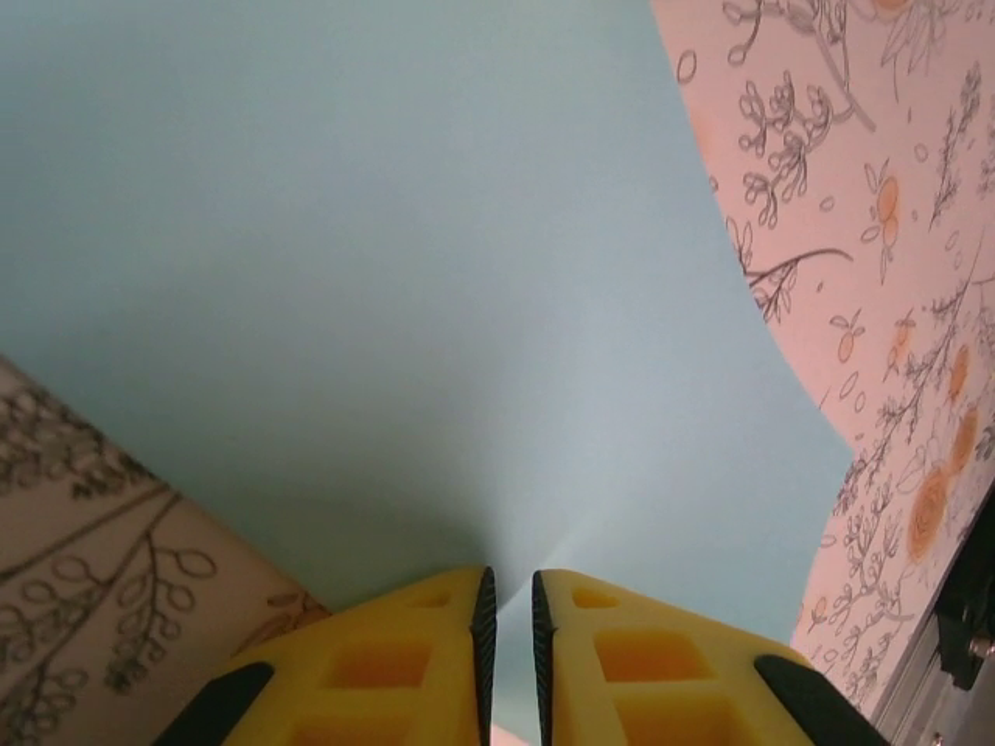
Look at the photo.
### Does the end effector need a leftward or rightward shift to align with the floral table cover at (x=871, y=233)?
Right.

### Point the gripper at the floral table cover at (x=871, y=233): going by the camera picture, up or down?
Up.

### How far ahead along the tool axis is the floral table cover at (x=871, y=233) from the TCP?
Approximately 94 mm.

